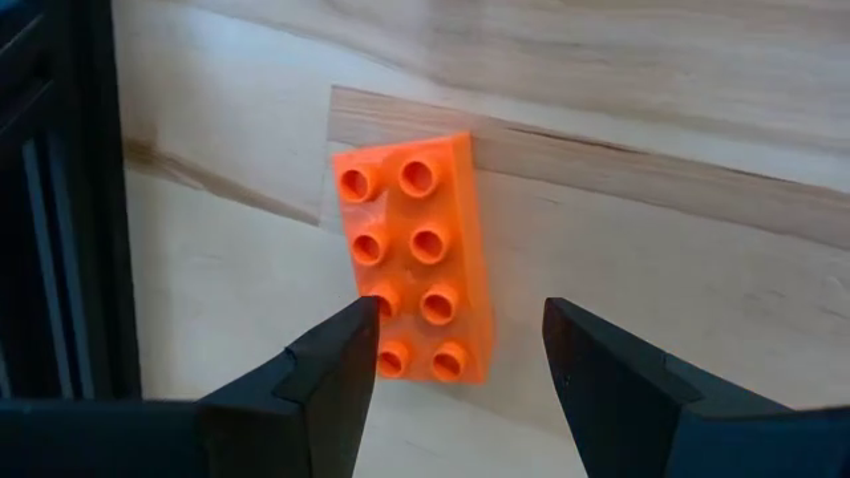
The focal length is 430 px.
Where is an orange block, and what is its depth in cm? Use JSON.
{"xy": [405, 183], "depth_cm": 10.0}
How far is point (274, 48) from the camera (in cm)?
12.6
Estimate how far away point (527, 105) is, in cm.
10.7
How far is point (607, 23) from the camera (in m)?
0.10
